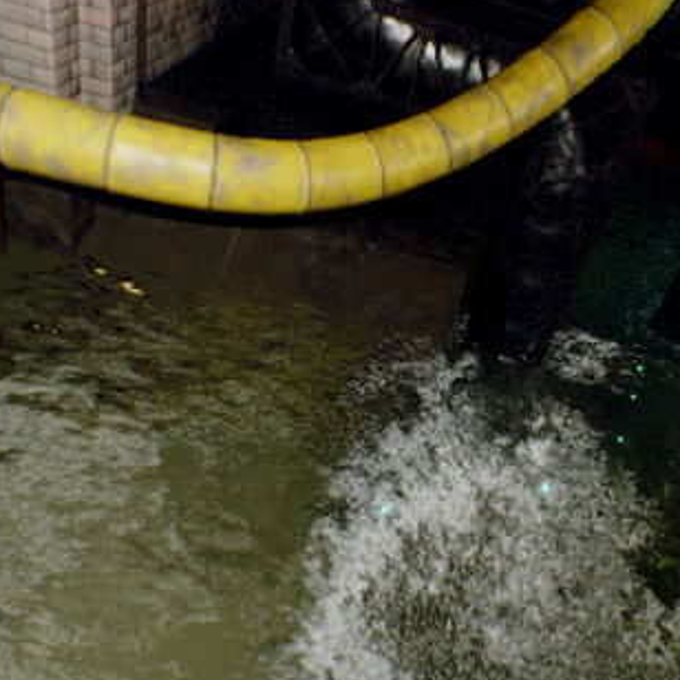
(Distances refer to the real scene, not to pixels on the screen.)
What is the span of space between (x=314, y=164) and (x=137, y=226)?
1.26m

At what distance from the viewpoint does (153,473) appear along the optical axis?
139 inches

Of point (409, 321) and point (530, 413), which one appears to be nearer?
point (409, 321)

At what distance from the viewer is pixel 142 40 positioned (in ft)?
15.1

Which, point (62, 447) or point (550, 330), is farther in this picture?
point (550, 330)

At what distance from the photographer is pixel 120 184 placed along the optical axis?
3805 millimetres

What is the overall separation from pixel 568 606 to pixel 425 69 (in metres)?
3.87

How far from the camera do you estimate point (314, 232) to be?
182 inches

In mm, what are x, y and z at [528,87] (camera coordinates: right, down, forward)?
(1215, -1603, 4359)

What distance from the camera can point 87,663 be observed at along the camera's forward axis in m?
2.82

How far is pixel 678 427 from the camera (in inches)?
480

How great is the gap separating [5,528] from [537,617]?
7.50 metres

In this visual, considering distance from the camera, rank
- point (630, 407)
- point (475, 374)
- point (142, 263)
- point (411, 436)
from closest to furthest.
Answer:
1. point (411, 436)
2. point (142, 263)
3. point (475, 374)
4. point (630, 407)

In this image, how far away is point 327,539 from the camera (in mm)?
3623

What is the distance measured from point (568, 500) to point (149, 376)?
6564 millimetres

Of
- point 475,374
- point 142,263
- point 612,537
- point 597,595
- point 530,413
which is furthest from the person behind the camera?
point 530,413

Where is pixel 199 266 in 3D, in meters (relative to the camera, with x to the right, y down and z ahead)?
(-0.82, -0.45, 4.46)

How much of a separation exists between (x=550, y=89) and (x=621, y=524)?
8250mm

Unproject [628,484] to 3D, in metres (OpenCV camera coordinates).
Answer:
(4.84, 2.41, 11.22)

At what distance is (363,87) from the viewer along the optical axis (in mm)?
5232

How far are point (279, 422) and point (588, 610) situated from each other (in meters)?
7.22

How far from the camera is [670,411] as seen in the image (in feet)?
40.7

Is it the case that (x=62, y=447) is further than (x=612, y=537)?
No
